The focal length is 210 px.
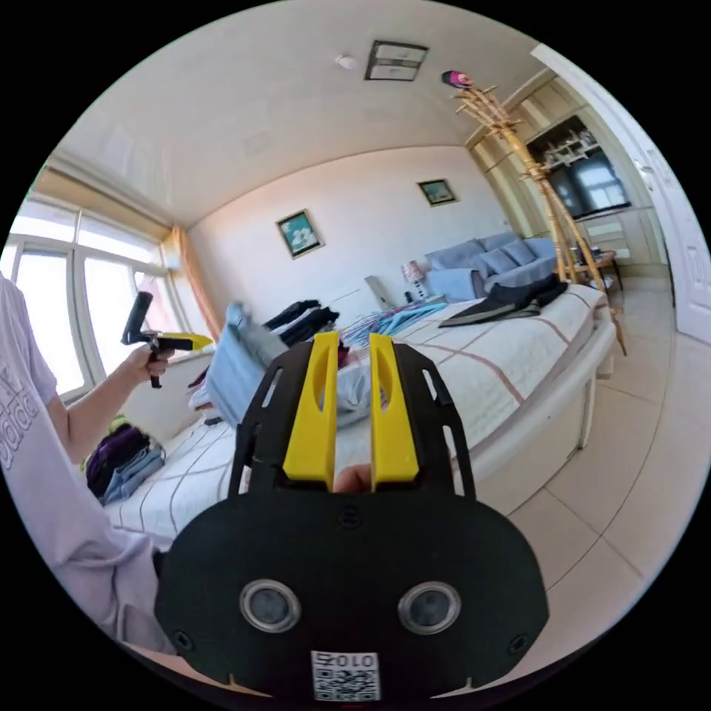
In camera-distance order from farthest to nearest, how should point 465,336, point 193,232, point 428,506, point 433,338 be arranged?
1. point 193,232
2. point 433,338
3. point 465,336
4. point 428,506

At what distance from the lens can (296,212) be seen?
2.405 m

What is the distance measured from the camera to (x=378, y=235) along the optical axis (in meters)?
2.564

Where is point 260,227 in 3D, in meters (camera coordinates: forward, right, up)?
(2.393, -1.354, 1.909)

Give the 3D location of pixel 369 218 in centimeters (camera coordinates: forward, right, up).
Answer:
(250.4, 18.5, 202.9)

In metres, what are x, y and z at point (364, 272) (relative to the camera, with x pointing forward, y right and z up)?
(2.649, 0.118, 1.212)

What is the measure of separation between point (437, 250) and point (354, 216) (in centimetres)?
128.8

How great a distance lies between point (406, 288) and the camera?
2.732 metres

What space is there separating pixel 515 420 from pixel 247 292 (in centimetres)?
305.2

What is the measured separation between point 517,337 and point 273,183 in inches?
141.70

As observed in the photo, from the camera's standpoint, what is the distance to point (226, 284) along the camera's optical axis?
248.0 centimetres

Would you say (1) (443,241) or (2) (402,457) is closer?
(2) (402,457)

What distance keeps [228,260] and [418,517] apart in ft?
11.020

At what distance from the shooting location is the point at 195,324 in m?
2.269

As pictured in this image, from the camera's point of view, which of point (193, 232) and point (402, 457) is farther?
point (193, 232)

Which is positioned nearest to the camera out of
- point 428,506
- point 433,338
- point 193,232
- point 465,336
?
point 428,506

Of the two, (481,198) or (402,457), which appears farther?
(481,198)

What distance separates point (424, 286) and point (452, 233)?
1.090 metres

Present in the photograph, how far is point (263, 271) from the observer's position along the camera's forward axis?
8.252 feet

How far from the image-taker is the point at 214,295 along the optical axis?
248.2cm

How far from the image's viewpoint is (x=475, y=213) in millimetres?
2564

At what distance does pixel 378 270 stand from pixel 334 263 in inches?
23.61

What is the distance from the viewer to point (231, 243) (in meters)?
2.384
